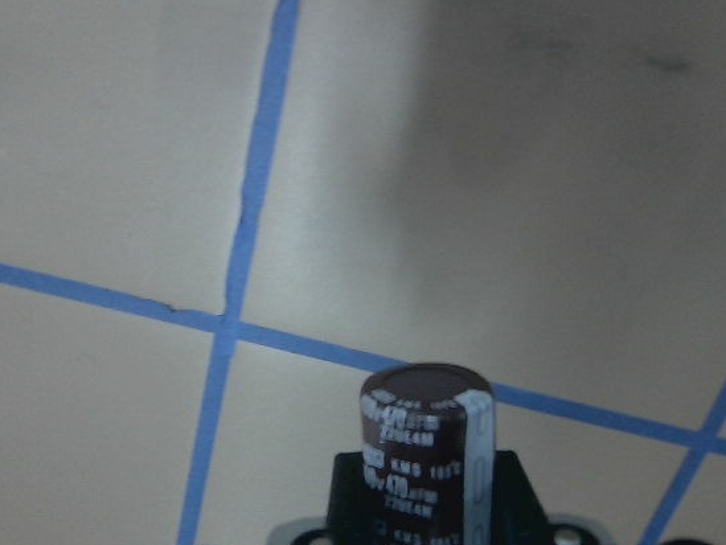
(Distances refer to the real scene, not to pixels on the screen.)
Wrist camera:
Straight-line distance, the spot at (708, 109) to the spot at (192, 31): 21.0 centimetres.
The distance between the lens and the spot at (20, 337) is 30.1 centimetres.
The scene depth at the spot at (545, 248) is 26.9 centimetres.
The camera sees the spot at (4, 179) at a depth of 27.2 centimetres.
